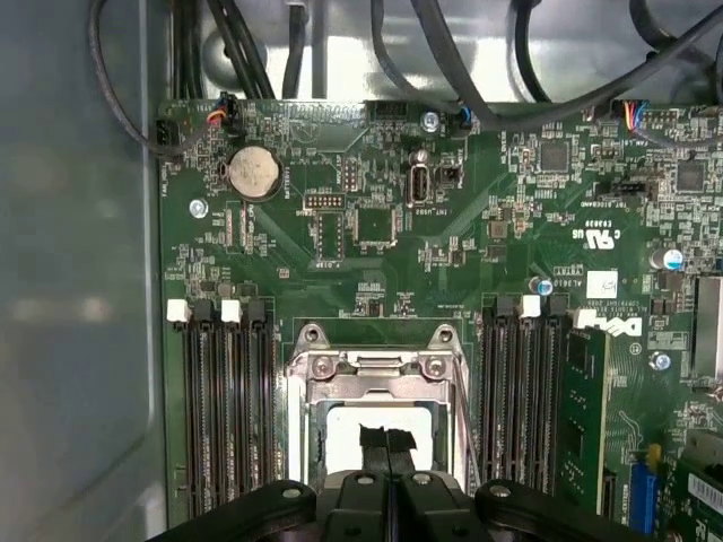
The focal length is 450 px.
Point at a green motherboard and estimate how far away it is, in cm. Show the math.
Position in the image: (380, 223)
Opposite edges: (167, 311), (696, 320)
Apparent size = √((696 − 167)² + (320 − 311)²) = 529 px
Physical size ≈ 22.1 cm
Depth = focal length × physical size / apparent size = 450 × 22.1 / 529 = 18.8 cm
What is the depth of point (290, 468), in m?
0.193
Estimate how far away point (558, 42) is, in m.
0.197
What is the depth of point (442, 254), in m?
0.189
